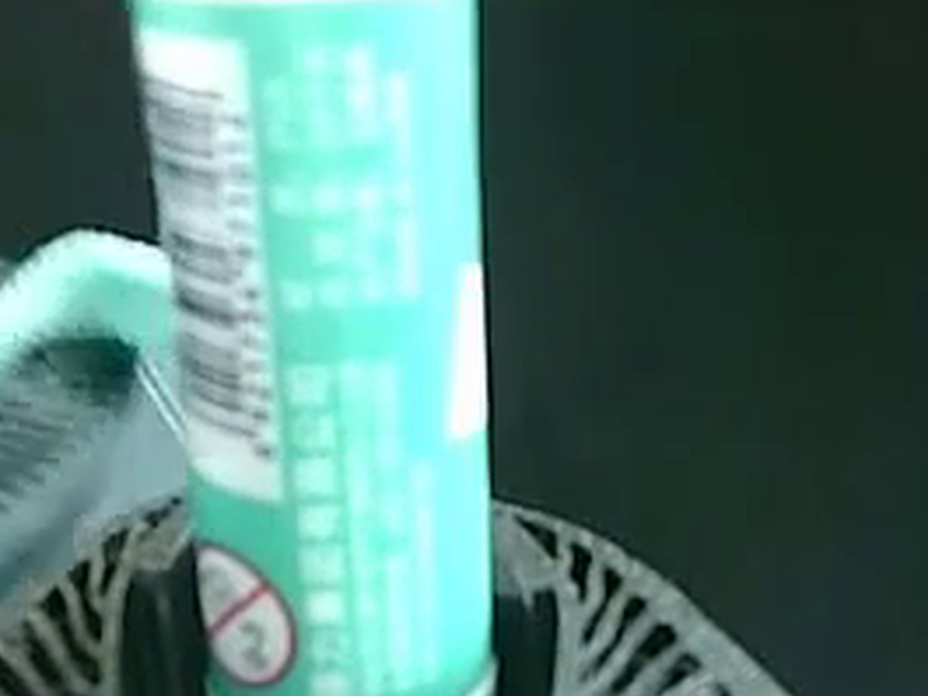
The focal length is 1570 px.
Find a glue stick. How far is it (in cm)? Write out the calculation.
Location: (309, 330)
Edge pixels: (176, 364), (484, 356)
Size in the image = sqrt((484 - 176)^2 + (364 - 356)^2) = 308 px
Physical size: about 2.2 cm
Distance from the camera = focal length * physical size / size in the image = 1570 * 2.2 / 308 = 11.2 cm
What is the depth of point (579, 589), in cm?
12.6
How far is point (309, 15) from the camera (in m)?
0.099
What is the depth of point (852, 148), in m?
0.484
